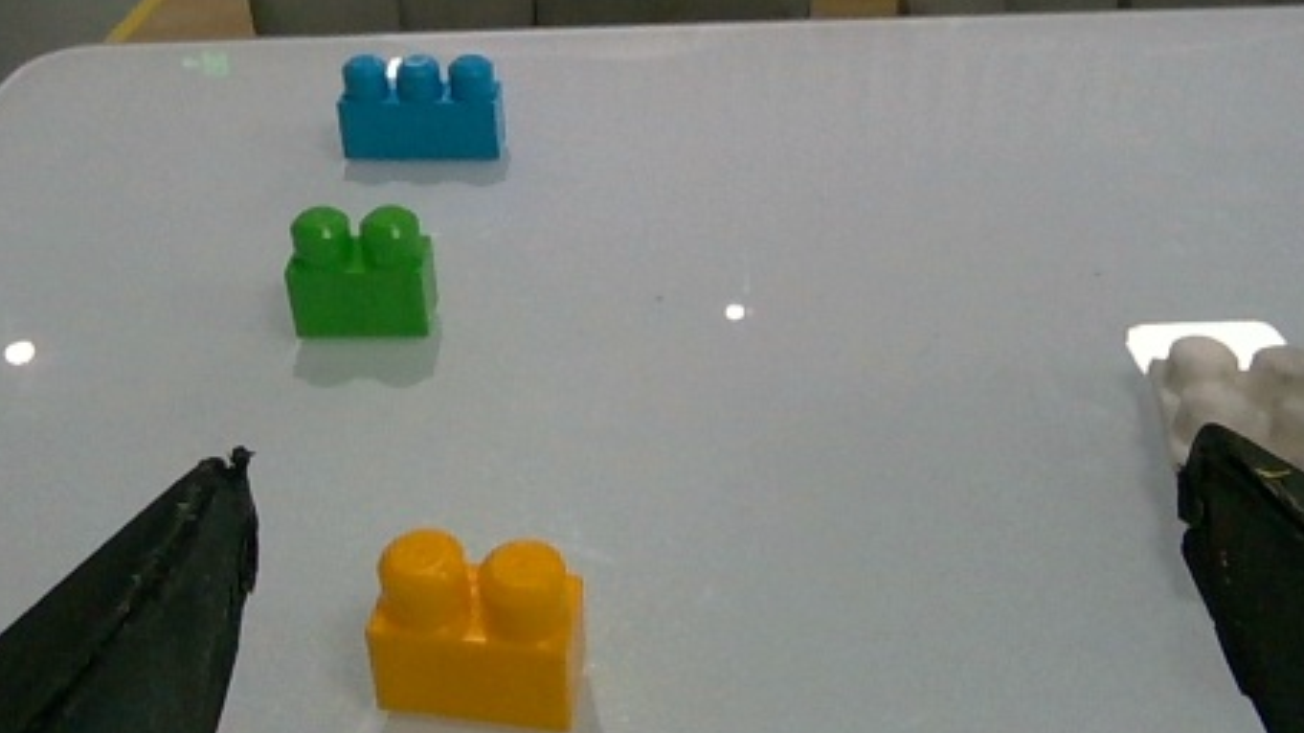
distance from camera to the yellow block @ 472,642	35 centimetres
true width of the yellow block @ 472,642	7 centimetres
